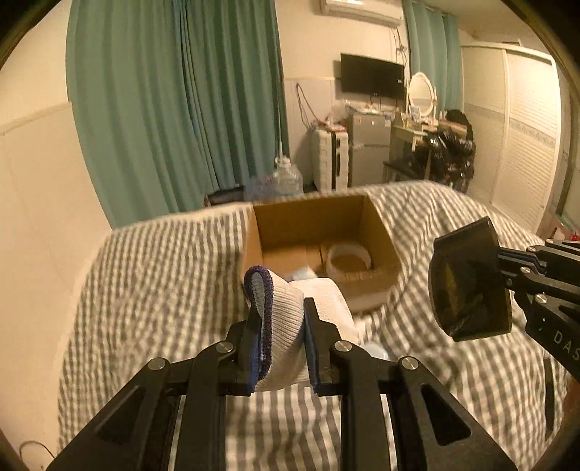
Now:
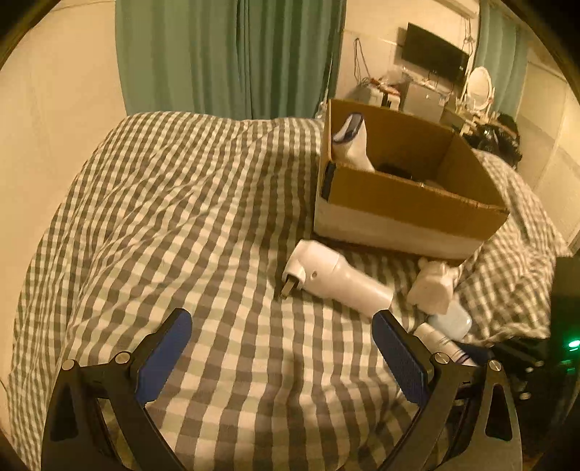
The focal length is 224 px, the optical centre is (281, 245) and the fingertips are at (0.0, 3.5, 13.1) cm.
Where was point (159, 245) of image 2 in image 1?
[159, 343]
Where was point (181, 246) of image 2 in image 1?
[172, 342]
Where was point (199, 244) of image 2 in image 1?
[182, 339]
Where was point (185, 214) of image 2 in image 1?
[170, 318]
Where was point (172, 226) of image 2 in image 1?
[163, 329]
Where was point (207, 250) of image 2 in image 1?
[188, 342]
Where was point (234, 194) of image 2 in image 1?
[199, 296]
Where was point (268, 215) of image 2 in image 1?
[222, 310]
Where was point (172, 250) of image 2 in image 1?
[167, 345]
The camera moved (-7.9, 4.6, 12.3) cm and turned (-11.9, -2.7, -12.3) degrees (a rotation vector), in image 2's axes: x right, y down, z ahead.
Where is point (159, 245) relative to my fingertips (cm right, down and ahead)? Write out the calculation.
In image 1: (159, 343)
Lens distortion: too large to triangulate
Depth ≈ 17.1 cm
Right of the camera ≈ -10.4 cm
Down from the camera ≈ -0.1 cm
From the fingertips = (right, down, depth) − fingertips = (-10.4, -0.1, 17.1) − (0.0, 3.5, 13.1) = (-10.4, -3.6, 4.0) cm
Would the fingertips close on that exact spot? no
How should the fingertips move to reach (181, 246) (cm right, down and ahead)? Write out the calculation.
In image 1: (172, 342)
Lens distortion: too large to triangulate
Depth ≈ 18.0 cm
Right of the camera ≈ -8.6 cm
Down from the camera ≈ 0.1 cm
From the fingertips = (right, down, depth) − fingertips = (-8.6, 0.1, 18.0) − (0.0, 3.5, 13.1) = (-8.6, -3.4, 4.9) cm
Would the fingertips close on that exact spot? no
